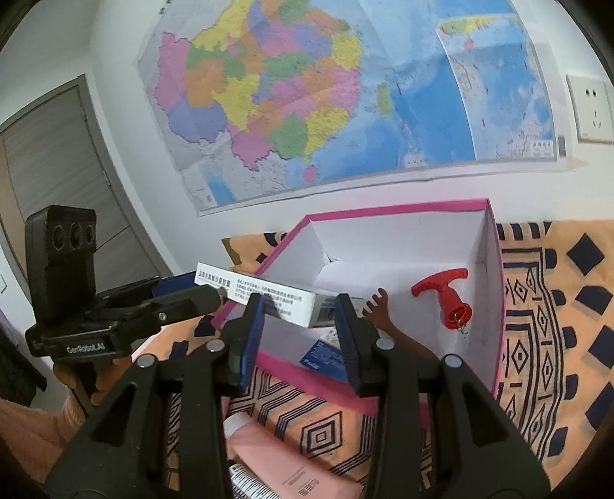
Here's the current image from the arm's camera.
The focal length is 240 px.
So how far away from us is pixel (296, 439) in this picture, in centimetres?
Around 18.7 cm.

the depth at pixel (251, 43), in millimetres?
Around 301 mm.

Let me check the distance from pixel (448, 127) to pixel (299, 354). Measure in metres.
Around 0.357 m.

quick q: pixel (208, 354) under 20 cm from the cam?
Yes.

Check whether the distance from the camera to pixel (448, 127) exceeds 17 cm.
Yes.

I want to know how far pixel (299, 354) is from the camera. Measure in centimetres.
Around 29.3 cm.

